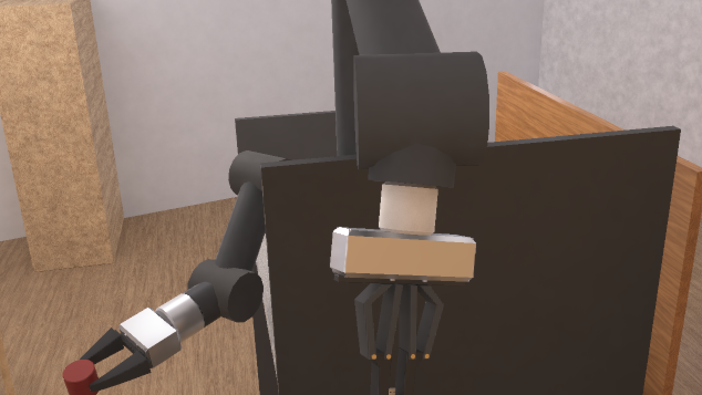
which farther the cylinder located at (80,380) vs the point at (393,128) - The cylinder located at (80,380).
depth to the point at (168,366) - 110.3 in.
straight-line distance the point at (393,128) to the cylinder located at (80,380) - 27.7 in.
